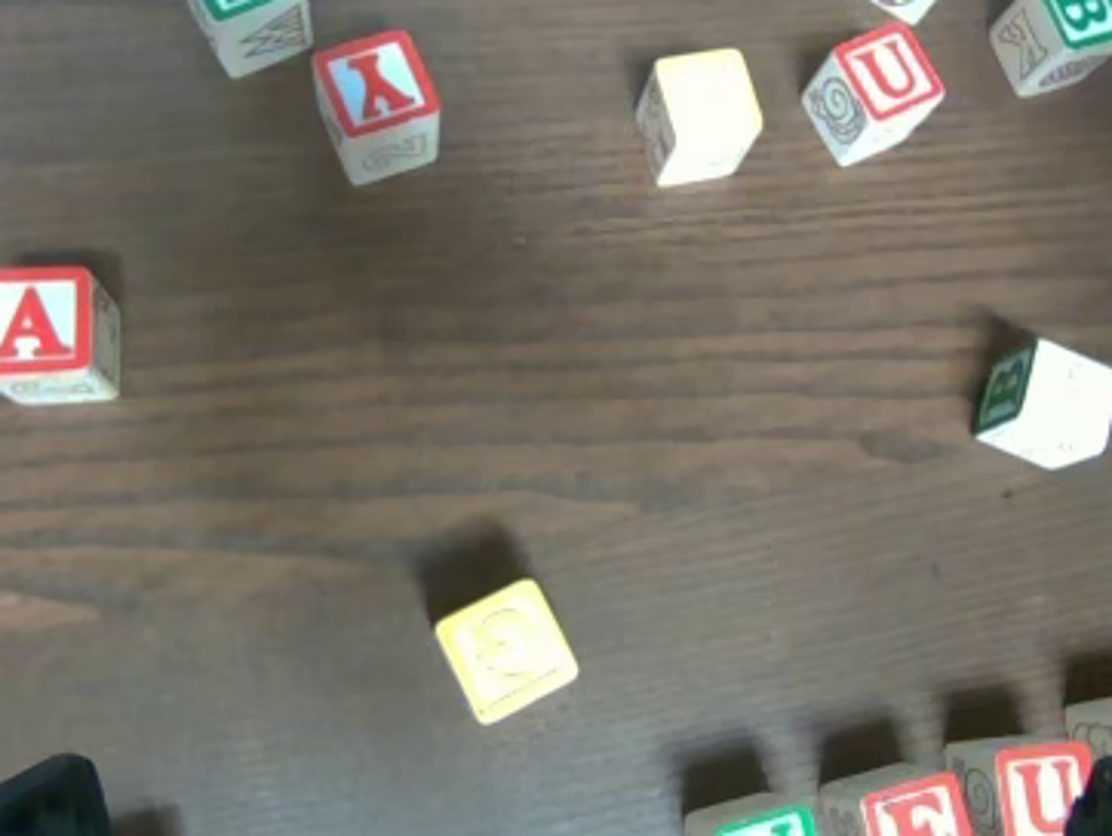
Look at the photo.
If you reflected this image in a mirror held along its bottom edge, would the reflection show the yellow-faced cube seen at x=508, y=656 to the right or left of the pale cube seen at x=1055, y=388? left
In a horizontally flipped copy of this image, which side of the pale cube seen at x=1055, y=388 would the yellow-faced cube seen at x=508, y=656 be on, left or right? right
